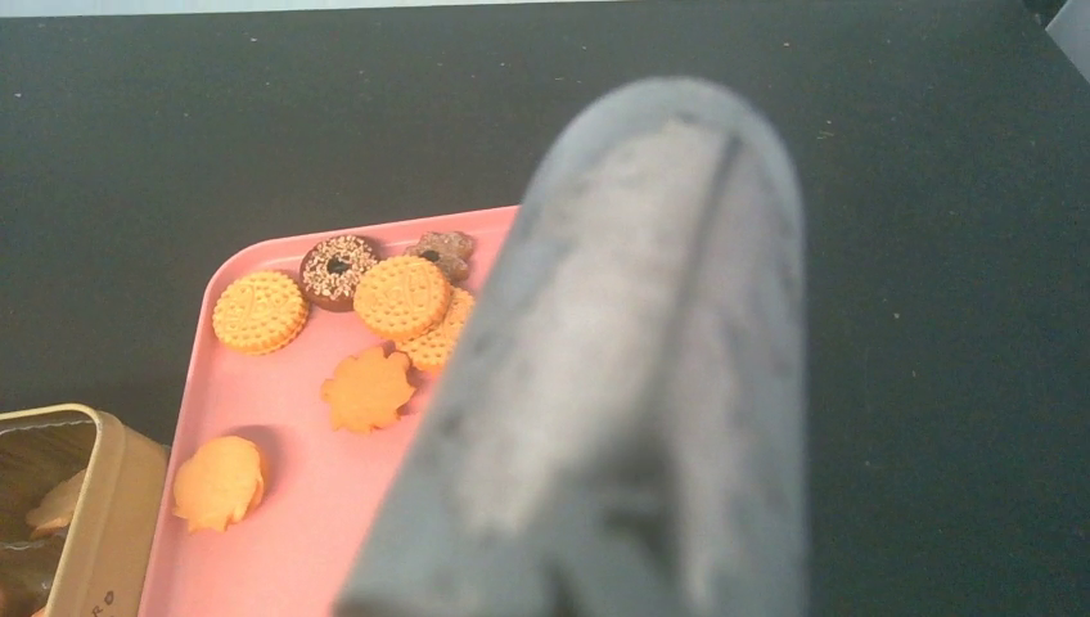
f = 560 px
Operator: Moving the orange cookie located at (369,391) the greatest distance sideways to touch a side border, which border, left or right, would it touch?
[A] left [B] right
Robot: [B] right
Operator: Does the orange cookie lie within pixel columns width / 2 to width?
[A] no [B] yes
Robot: [A] no
